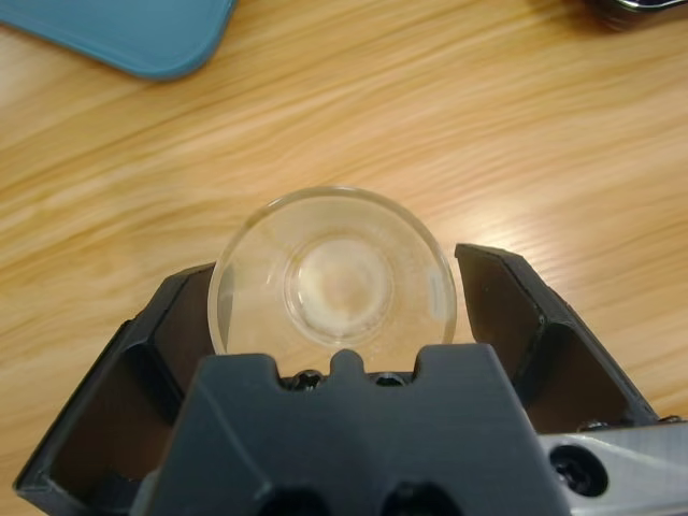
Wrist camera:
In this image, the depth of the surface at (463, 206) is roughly 16.7 centimeters.
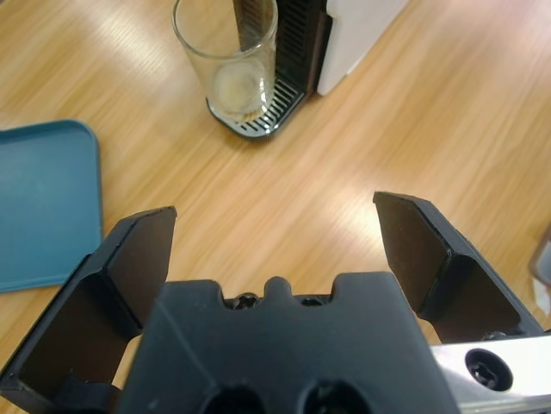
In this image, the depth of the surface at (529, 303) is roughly 24.7 centimeters.
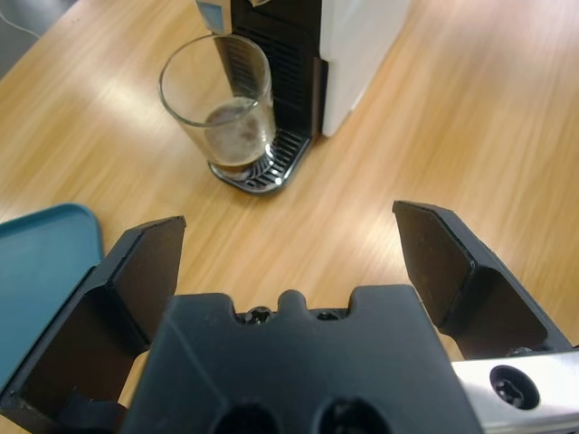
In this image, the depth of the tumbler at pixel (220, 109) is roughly 22.8 centimeters.
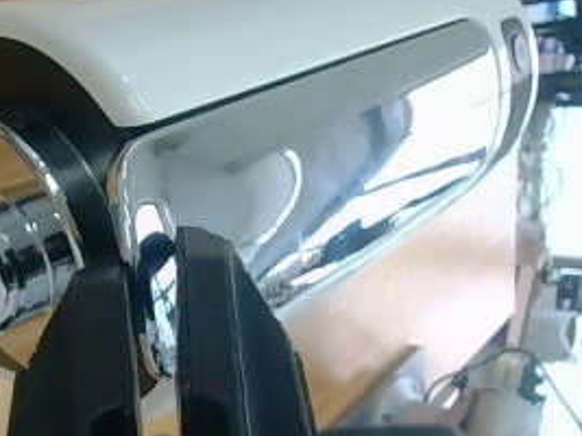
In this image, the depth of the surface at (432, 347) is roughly 80.2 centimeters.
